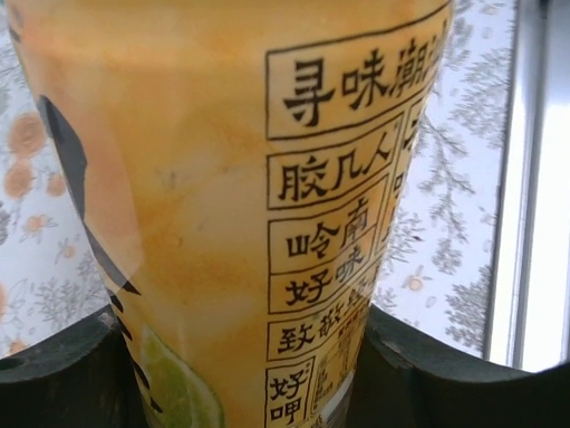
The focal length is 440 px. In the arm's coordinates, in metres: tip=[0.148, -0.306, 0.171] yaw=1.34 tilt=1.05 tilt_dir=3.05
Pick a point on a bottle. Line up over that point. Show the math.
Bottle: at (225, 182)
Going straight down, the gripper lands at: (245, 282)
Offset right in the image ≈ 0.024 m (measured in the arm's xy plane; from this camera angle, the point appears left of the landing spot)
Offset up in the image ≈ 0.007 m
Image right, in the arm's axes = (cos(yaw), sin(yaw)) = (cos(1.34), sin(1.34)) = (0.229, 0.973)
Image up, in the arm's axes = (-sin(yaw), cos(yaw)) = (-0.973, 0.229)
Move = offset right · image right + offset up · image up = 0.024 · (0.229, 0.973) + 0.007 · (-0.973, 0.229) = (-0.001, 0.025) m
Target = tip + move = (0.148, -0.306) + (-0.001, 0.025) = (0.147, -0.281) m
Length of the move = √((-0.001)² + 0.025²) = 0.025 m
Lined up to begin with (within 0.02 m)? 0.025 ≥ 0.02, so no
